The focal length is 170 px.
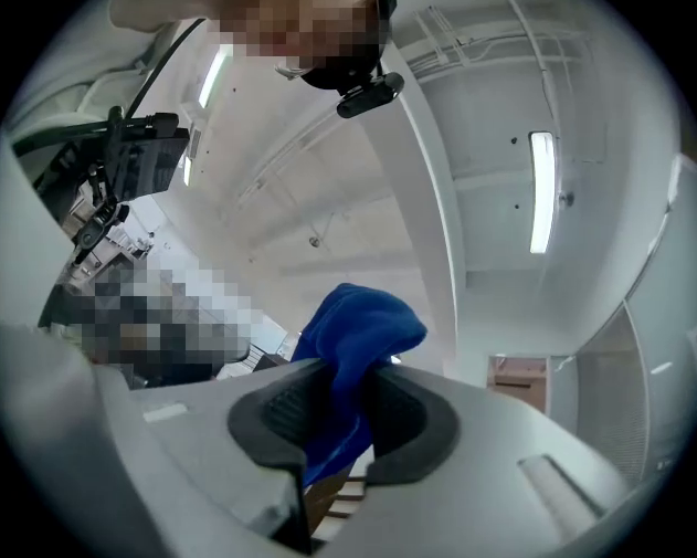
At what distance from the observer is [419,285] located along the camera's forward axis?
326.2 centimetres

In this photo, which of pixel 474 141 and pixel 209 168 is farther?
pixel 209 168

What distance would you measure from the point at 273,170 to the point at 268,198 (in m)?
0.709

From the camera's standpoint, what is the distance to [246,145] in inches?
87.61

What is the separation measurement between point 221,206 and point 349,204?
3883 mm

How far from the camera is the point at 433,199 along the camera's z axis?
723mm

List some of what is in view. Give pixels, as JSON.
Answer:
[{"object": "cloth", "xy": [358, 333]}]

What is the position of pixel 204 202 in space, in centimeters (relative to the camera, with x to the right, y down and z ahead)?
(-434.7, -229.8, 383.9)

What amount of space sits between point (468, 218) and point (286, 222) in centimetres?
340.4

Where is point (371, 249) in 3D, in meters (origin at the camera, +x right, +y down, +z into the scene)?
(0.443, -0.570, 3.128)

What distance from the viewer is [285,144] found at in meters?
2.044

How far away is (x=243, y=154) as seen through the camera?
2.393m

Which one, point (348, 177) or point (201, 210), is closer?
point (348, 177)

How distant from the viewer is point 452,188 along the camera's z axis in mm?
1736

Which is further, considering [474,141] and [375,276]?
[375,276]

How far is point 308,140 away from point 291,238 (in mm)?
2199

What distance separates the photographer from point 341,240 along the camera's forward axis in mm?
3250

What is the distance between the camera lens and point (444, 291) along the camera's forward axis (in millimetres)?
1129
